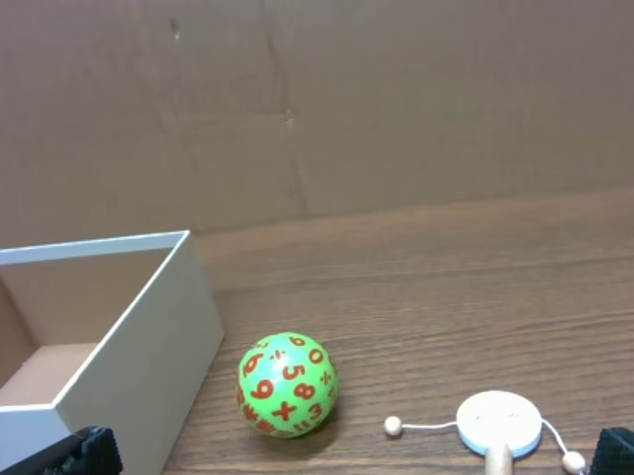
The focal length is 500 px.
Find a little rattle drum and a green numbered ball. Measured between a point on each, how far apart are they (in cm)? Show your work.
Little rattle drum: pixel (497, 421), depth ≈ 30.4 cm
Green numbered ball: pixel (285, 378), depth ≈ 29.6 cm
Offset in the image plane ≈ 13.2 cm
Depth offset = 30.4 - 29.6 = 0.8 cm
Straight-line distance = sqrt(offset in the image plane^2 + depth offset^2) = sqrt(13.2^2 + 0.8^2) = 13.2 cm
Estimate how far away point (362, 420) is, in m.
0.335
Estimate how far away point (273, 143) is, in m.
0.585
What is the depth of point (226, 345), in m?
0.430
